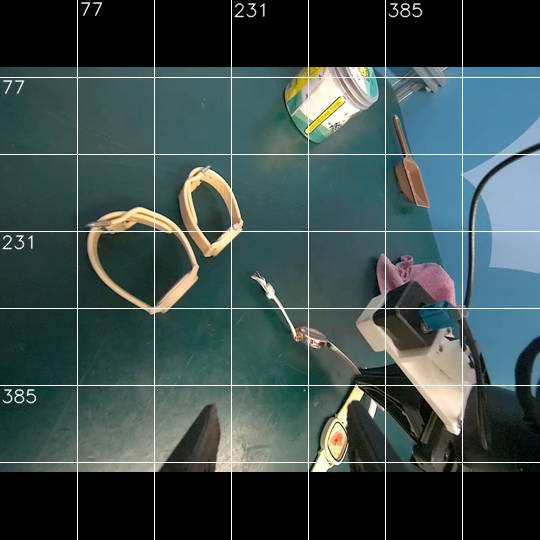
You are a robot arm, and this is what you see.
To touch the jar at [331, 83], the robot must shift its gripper five centimetres to the right, twelve centimetres up and twenty-seven centimetres forward.
